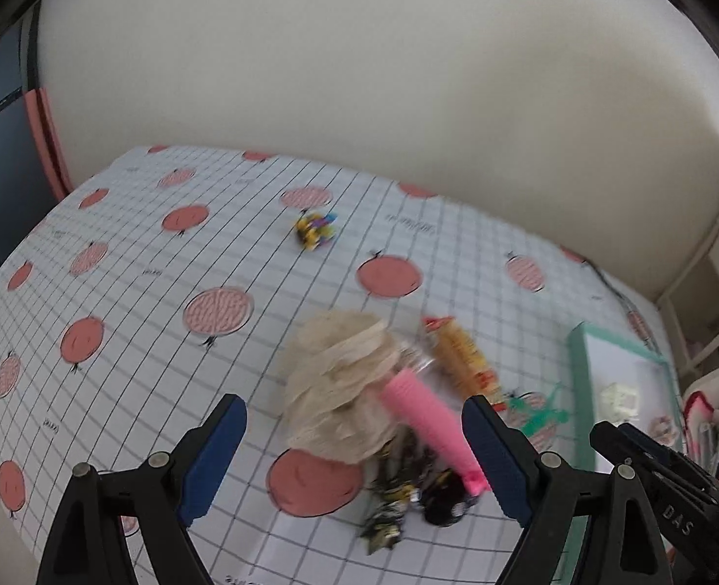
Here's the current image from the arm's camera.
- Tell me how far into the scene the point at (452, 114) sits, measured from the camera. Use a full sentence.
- The point at (452, 114) lies at roughly 42.7 cm from the camera.
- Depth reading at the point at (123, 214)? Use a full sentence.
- Seen from the camera, the point at (123, 214) lies at a depth of 36.3 cm.
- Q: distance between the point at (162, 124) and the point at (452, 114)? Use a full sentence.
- The segment joining the point at (162, 124) and the point at (452, 114) has a length of 69.6 cm.
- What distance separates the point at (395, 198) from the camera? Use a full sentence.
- Measured from the camera, the point at (395, 198) is 43.6 cm away.
